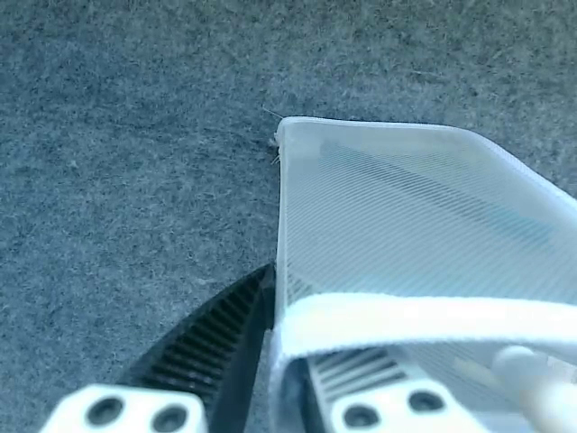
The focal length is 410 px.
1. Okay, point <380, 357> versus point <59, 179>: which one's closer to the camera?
point <380, 357>
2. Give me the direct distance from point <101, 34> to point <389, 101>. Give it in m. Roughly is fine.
0.21 m
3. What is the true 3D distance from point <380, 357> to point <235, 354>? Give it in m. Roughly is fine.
0.03 m
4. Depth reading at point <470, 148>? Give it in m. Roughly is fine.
0.26 m
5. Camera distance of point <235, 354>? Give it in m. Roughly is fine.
0.10 m
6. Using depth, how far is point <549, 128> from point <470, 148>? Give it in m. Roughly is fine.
0.06 m
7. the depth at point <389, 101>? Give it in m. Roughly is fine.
0.28 m
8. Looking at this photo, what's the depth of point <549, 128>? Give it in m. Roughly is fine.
0.27 m
